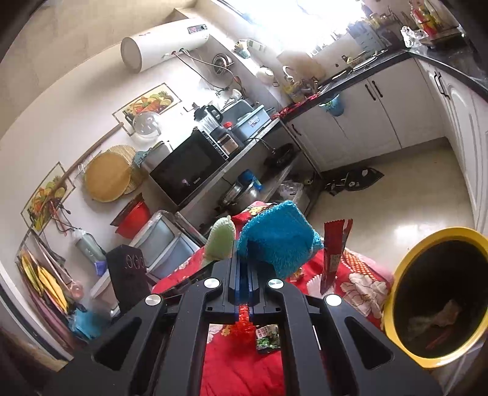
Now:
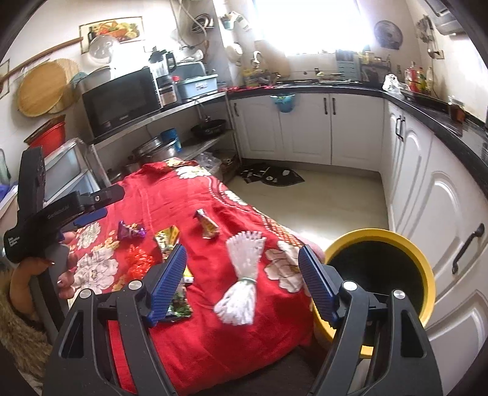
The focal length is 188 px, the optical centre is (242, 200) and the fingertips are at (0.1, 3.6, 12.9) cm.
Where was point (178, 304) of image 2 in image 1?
[272, 339]
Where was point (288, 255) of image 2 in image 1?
[358, 286]
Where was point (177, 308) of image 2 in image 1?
[272, 342]
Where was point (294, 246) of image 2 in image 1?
[364, 275]
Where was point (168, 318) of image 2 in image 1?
[265, 350]
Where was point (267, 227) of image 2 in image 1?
[343, 261]
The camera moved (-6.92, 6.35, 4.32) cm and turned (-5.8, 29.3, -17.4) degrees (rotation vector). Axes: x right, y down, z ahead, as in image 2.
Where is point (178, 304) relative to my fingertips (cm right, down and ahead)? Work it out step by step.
In image 1: (272, 339)
Lens distortion: too large to triangulate
Estimated depth ≈ 22.9 cm
Right of the camera ≈ -9.2 cm
Down from the camera ≈ 15.1 cm
From the fingertips = (right, down, depth) - fingertips = (-9.2, 15.1, 22.9) - (0.1, 3.6, 12.9) = (-9.3, 11.5, 10.0) cm
Would closing now pinch that exact spot? no
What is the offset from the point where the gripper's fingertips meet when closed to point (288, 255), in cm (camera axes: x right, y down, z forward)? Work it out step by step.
In image 1: (358, 286)
Lens distortion: too large to triangulate
Estimated depth ≈ 27.2 cm
Right of the camera ≈ 7.0 cm
Down from the camera ≈ 8.5 cm
From the fingertips = (right, down, depth) - fingertips = (7.0, 8.5, 27.2) - (0.1, 3.6, 12.9) = (6.9, 4.9, 14.3) cm
Would closing now pinch that exact spot? no
